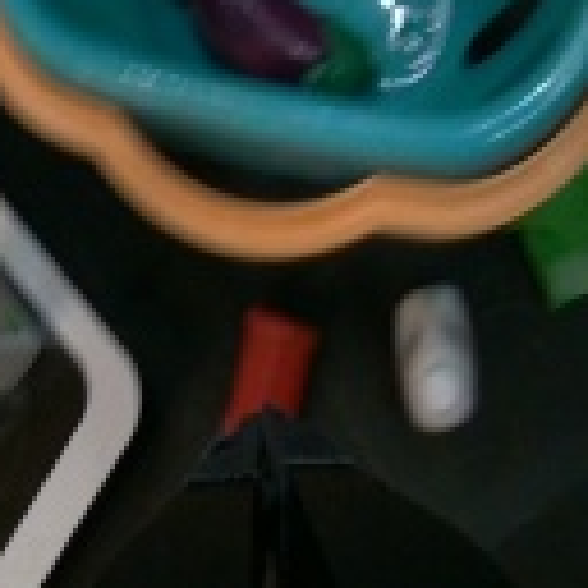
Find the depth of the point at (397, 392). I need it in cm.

29.2 centimeters.

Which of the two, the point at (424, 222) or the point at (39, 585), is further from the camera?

The point at (39, 585).

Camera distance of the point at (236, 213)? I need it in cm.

18.8 centimeters.

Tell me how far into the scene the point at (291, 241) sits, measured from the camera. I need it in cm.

18.7 centimeters.

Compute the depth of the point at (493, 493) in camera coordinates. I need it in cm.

28.5 centimeters.

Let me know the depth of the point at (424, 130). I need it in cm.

17.8 centimeters.

